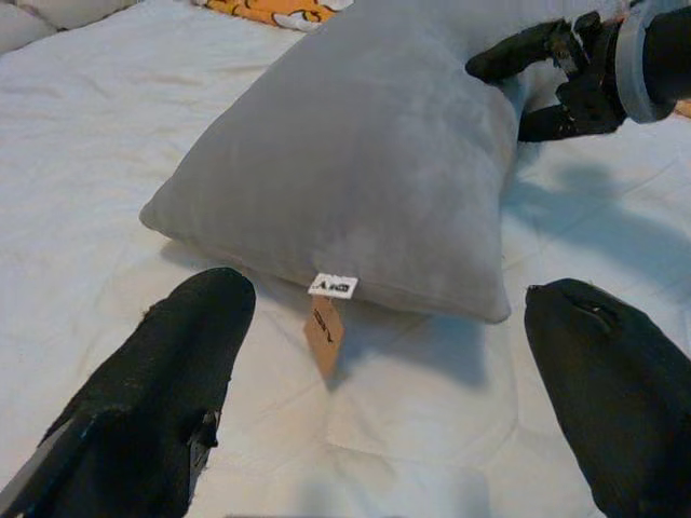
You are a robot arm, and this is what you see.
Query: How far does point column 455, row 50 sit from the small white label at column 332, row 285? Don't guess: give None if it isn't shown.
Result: About 18.2 cm
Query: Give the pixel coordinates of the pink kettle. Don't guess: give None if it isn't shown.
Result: None
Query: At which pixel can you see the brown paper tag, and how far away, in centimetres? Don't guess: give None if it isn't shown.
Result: column 323, row 334, 28.5 cm
